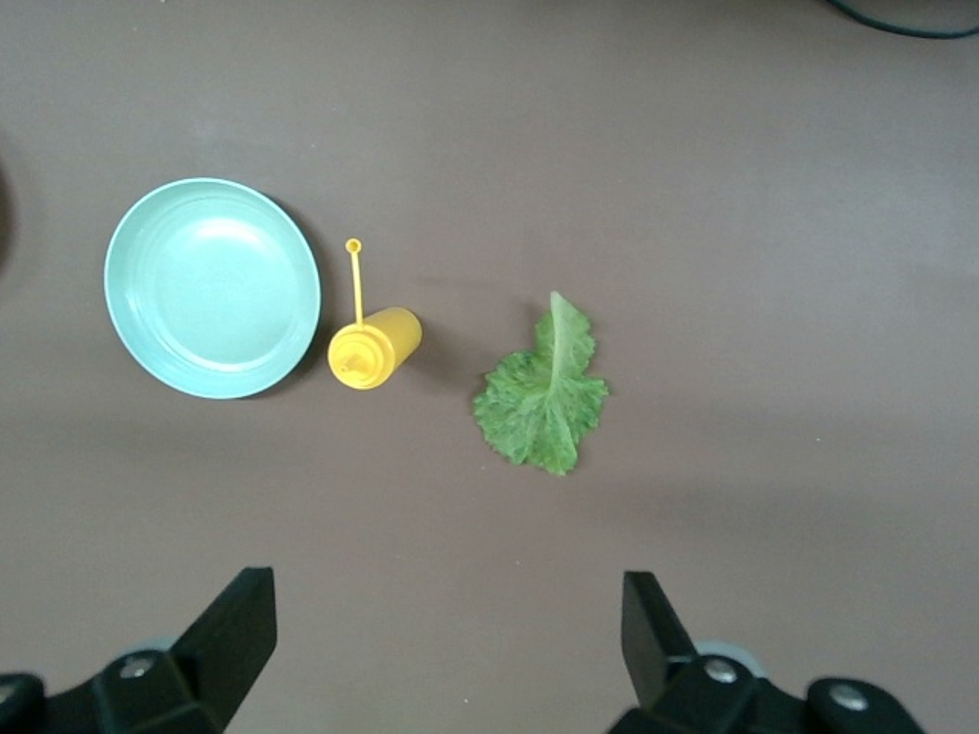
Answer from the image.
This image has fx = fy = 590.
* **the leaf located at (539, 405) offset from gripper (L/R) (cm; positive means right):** 5.7
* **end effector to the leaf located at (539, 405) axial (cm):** 38.4
